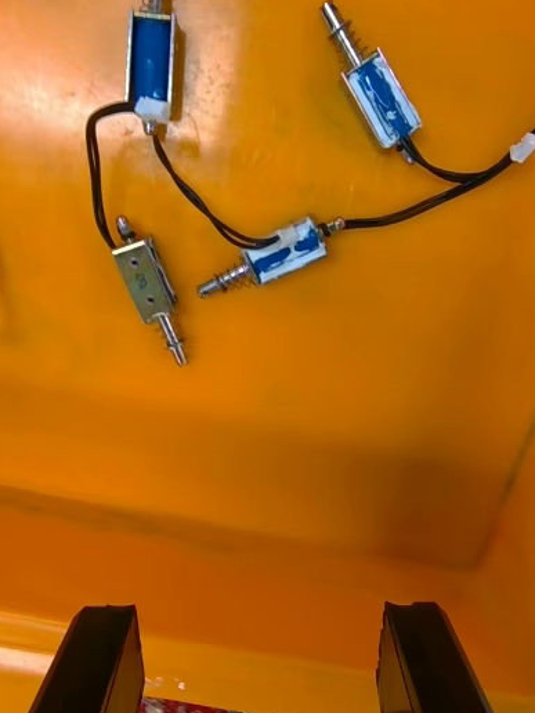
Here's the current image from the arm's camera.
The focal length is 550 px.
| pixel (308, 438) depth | 238 mm. |
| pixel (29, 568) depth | 208 mm. |
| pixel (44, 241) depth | 211 mm. |
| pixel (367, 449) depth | 240 mm. |
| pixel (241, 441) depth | 238 mm. |
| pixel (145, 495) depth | 245 mm. |
